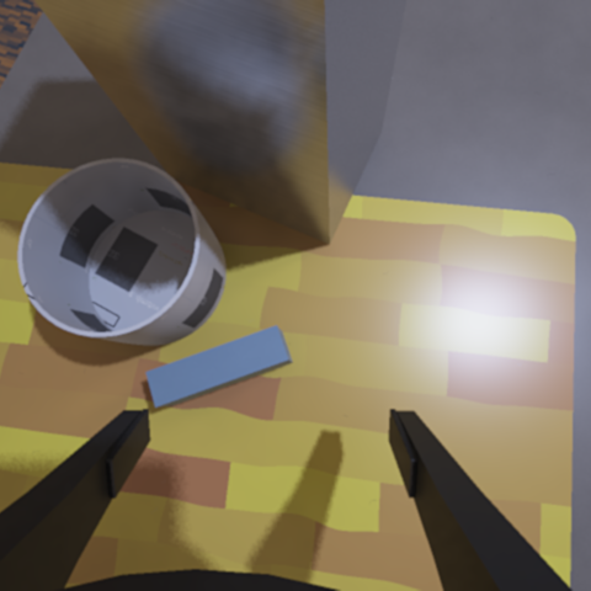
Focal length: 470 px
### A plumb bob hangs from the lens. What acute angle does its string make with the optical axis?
12 degrees.

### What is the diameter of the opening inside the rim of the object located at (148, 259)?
2.8 in.

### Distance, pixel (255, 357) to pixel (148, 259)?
3.2 in.

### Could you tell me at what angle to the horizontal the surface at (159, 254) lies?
0 degrees.

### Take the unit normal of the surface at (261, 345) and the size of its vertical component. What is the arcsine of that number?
90 degrees.

